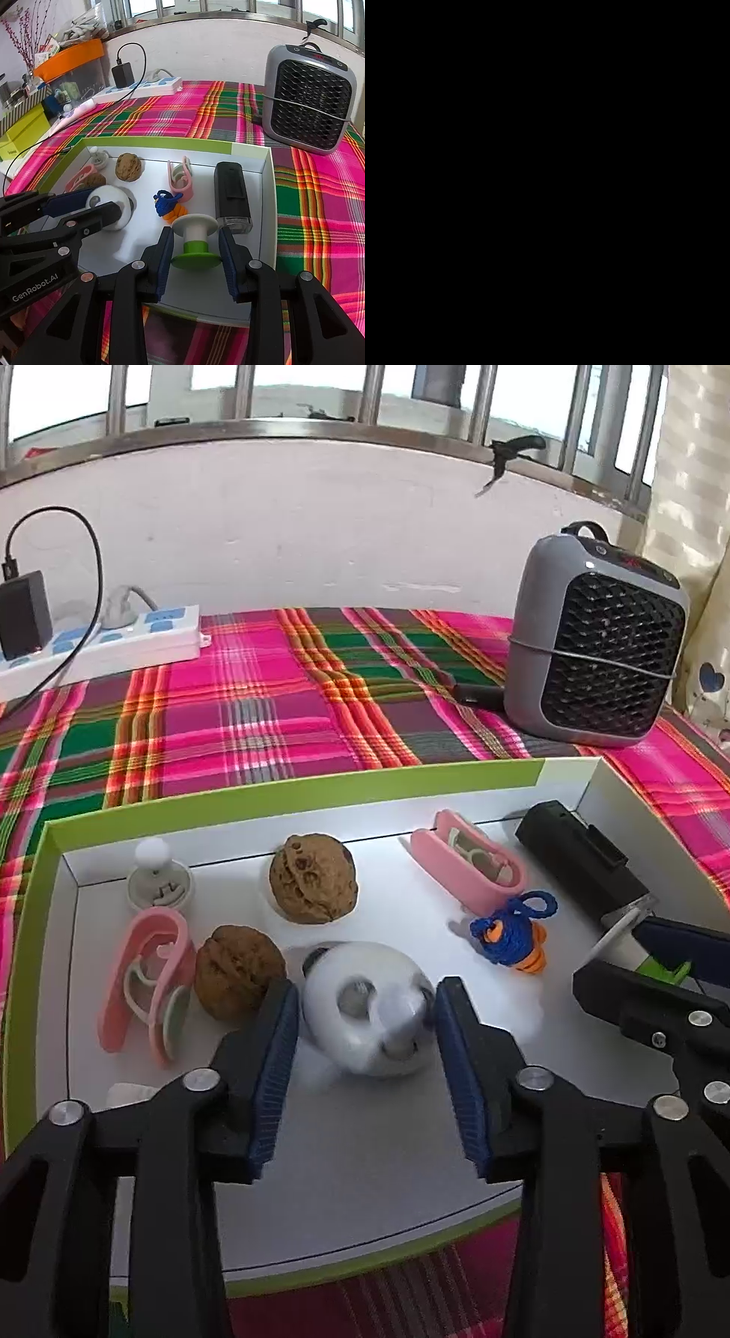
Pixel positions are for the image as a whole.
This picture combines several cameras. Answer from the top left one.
<question>How far apart, point to point, are the spot at pixel (x=308, y=314) and the blue-and-orange knit toy seen at (x=169, y=206)? Answer in a sentence.</question>
<answer>That's roughly 12.2 cm.</answer>
<question>Estimate the extra distance from the camera to the blue-and-orange knit toy seen at (x=169, y=206) compared with the white-and-green spool seen at (x=194, y=241). Tell me briefly.</question>
<answer>Roughly 3.4 cm farther from the camera.</answer>
<question>the depth at the ball seen at (x=124, y=213)? Answer in a sentence.</question>
<answer>It's roughly 14.6 cm from the lens.</answer>
<question>Tell which is farther away: the power strip seen at (x=140, y=87) or the grey heater seen at (x=309, y=105). Tell me briefly.</question>
<answer>The power strip, by depth.</answer>
<question>Compare the depth of the spot at pixel (x=116, y=225) and the spot at pixel (x=252, y=115); which is closer to the camera? Answer in a sentence.</question>
<answer>The spot at pixel (x=116, y=225) is the nearer one.</answer>
<question>how far apart the spot at pixel (x=252, y=115) and the spot at pixel (x=116, y=225)
Answer in a sentence.</question>
<answer>It's about 25.7 cm.</answer>
<question>Which of the spot at pixel (x=182, y=210) and the spot at pixel (x=206, y=136) is the camera farther from? Answer in a sentence.</question>
<answer>The spot at pixel (x=206, y=136) sits farther back.</answer>
